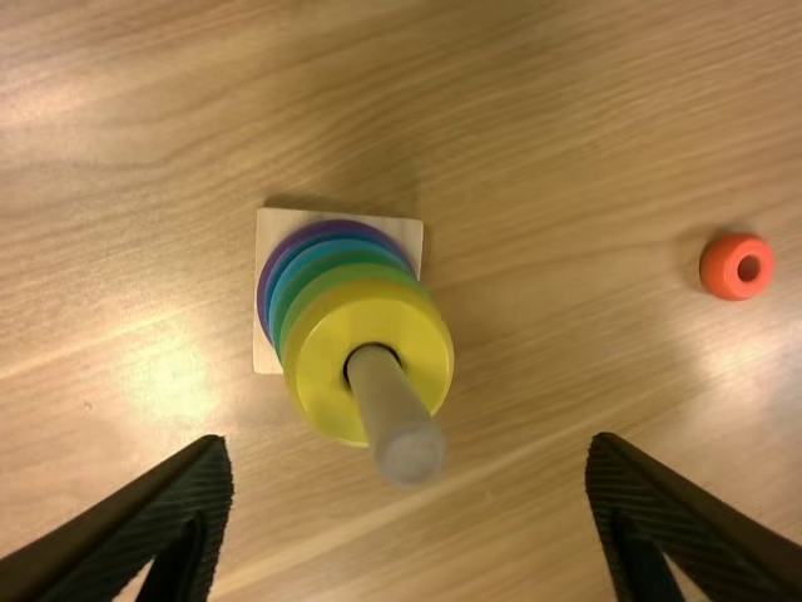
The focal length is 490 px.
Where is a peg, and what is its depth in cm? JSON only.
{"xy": [390, 400], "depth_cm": 11.0}
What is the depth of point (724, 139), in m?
0.303
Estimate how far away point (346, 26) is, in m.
0.243
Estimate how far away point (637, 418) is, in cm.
33.1
